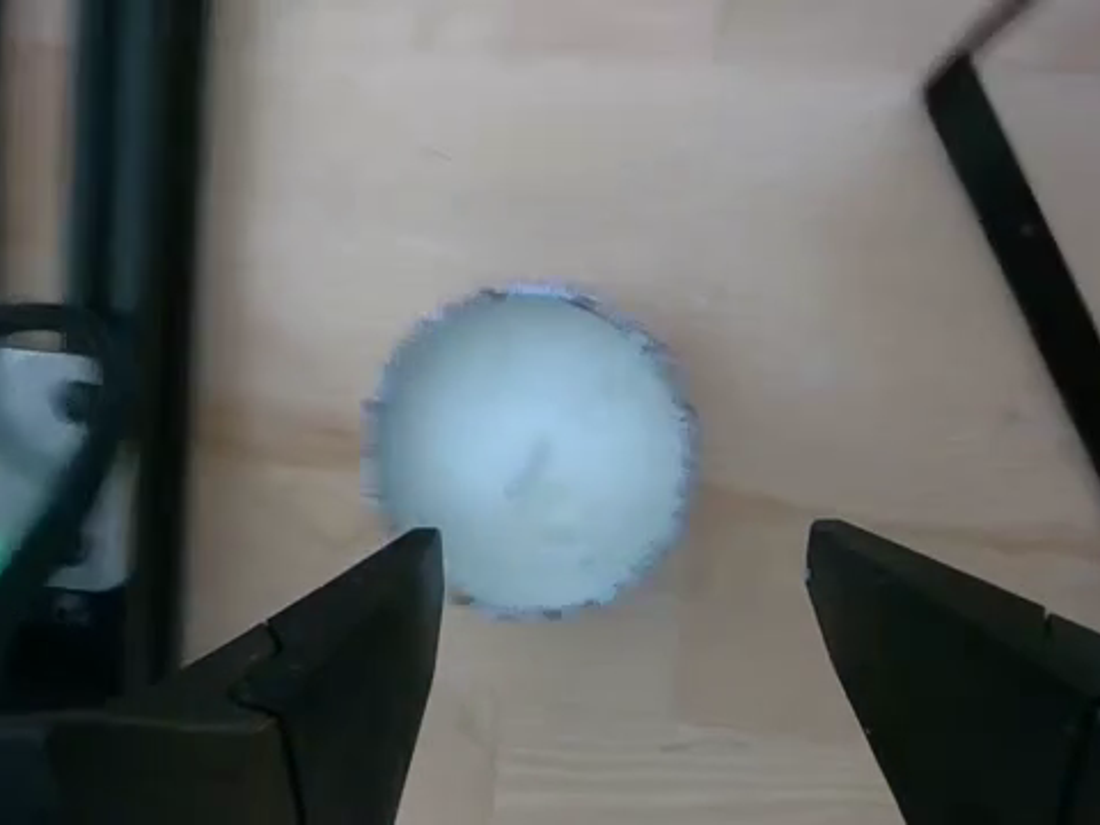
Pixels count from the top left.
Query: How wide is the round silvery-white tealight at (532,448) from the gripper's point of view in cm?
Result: Side to side, the width of the round silvery-white tealight at (532,448) is about 5.9 centimeters.
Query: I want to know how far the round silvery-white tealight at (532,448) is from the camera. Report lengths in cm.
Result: From where the picture was taken, the round silvery-white tealight at (532,448) is about 13.3 centimeters away.
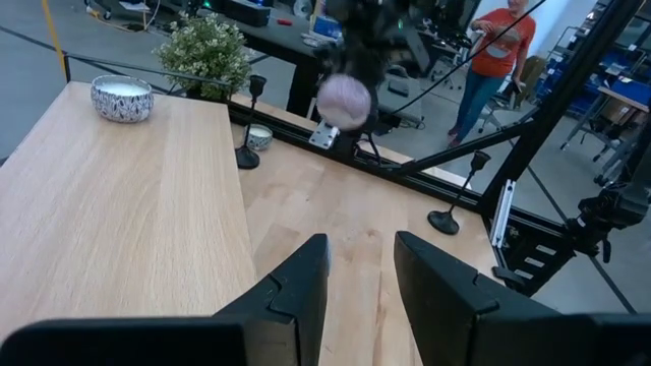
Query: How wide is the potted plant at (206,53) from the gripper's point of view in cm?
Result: Side to side, the width of the potted plant at (206,53) is about 16.5 centimeters.
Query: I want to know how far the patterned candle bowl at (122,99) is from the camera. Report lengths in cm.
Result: From where the picture was taken, the patterned candle bowl at (122,99) is about 35.7 centimeters away.
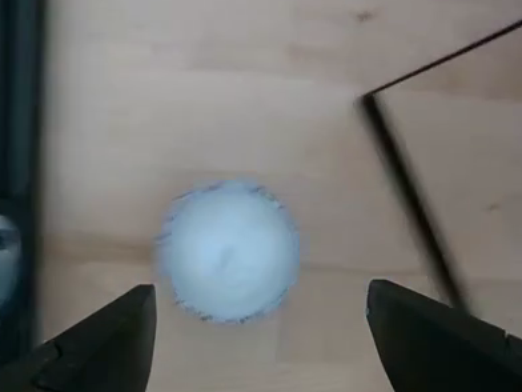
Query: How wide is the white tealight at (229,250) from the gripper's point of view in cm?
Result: Side to side, the width of the white tealight at (229,250) is about 5.8 centimeters.
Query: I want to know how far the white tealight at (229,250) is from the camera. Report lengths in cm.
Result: From where the picture was taken, the white tealight at (229,250) is about 17.7 centimeters away.
